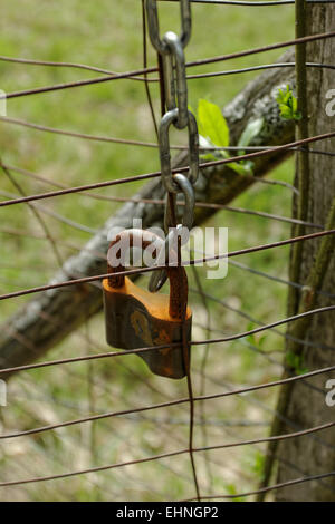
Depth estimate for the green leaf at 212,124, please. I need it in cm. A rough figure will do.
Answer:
51 centimetres
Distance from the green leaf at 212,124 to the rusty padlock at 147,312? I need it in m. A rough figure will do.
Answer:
0.12 metres
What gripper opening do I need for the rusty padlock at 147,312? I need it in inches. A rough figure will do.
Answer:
2 inches
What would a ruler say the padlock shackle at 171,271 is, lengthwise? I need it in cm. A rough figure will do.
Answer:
5 centimetres
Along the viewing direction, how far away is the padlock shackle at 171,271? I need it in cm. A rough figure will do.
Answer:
43 centimetres
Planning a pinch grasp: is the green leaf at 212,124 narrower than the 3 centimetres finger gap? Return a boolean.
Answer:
true
